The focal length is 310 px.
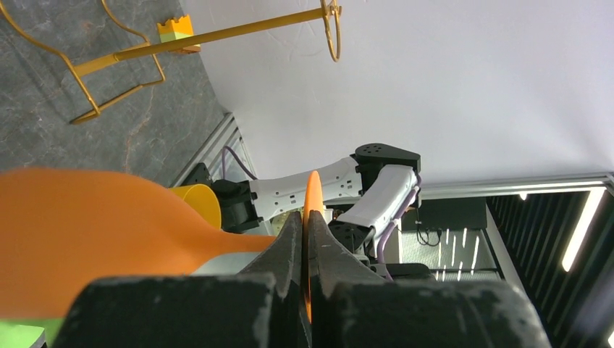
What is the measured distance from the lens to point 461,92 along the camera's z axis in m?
0.705

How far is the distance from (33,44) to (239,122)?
1.614ft

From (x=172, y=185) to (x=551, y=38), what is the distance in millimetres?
788

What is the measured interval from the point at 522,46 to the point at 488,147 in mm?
242

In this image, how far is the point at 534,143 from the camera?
75.4 cm

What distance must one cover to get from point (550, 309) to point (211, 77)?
8.885 ft

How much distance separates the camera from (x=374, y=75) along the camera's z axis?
0.710 metres

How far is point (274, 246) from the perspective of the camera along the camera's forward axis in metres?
0.097

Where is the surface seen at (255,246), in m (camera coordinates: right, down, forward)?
(-0.030, 0.039, 0.170)

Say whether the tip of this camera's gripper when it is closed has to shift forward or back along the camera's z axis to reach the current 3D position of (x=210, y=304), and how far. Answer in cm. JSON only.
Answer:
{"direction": "back", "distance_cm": 11.8}

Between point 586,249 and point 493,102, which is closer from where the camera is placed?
point 493,102

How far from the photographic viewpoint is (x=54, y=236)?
150mm

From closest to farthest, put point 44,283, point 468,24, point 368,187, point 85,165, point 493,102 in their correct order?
point 44,283 < point 85,165 < point 368,187 < point 468,24 < point 493,102

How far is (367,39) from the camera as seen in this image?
66.6cm

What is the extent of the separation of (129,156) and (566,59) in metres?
0.844

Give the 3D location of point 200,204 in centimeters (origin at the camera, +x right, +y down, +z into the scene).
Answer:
(-13.9, 3.6, 38.7)

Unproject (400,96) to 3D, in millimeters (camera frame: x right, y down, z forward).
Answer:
(207, -184, 729)

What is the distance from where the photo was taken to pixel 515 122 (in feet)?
2.392

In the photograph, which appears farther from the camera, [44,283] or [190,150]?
[190,150]

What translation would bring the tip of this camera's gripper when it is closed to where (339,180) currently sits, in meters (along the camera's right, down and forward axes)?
(0.052, -0.010, 0.409)

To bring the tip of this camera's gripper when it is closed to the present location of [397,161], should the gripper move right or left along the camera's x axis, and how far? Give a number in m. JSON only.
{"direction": "right", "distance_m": 0.144}

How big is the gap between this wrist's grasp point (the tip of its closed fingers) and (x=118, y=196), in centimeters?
10.0

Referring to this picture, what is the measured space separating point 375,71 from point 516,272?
2956mm

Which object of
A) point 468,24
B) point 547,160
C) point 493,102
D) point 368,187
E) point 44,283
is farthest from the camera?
point 547,160

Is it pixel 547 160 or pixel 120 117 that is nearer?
pixel 120 117

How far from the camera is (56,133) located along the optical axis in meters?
0.368

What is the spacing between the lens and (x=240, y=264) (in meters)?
0.162
